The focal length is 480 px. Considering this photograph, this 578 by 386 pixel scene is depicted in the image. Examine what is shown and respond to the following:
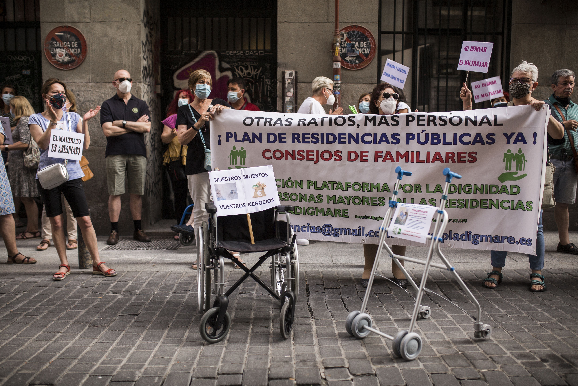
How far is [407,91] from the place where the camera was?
7.86m

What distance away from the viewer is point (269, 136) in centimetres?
501

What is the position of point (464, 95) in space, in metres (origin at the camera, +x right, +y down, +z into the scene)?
(1.91, -1.06, 5.26)

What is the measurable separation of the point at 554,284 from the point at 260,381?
3471 mm

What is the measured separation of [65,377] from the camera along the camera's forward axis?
9.93 ft

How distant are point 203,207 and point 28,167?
10.6ft

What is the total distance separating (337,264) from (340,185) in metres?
1.27

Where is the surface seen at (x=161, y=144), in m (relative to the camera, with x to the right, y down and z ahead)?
(-2.14, -0.82, 8.14)

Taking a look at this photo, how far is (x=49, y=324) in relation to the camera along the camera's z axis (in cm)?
391

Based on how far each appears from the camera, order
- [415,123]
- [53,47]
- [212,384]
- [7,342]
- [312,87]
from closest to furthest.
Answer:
[212,384] → [7,342] → [415,123] → [312,87] → [53,47]

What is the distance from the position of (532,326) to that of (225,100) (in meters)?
5.83

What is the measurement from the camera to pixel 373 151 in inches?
192

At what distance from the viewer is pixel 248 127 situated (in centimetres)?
500

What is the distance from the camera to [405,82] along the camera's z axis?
7.80m

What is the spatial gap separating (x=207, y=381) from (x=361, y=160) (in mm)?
2722

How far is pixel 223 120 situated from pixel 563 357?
3582mm

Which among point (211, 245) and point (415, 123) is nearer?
point (211, 245)

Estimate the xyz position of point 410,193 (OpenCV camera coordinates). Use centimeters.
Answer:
(122, 1, 485)

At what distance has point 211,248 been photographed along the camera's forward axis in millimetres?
3841

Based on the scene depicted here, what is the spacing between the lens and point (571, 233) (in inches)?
288

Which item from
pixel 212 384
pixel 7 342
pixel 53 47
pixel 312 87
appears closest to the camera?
pixel 212 384

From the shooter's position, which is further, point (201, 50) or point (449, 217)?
point (201, 50)

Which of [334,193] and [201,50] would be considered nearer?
[334,193]
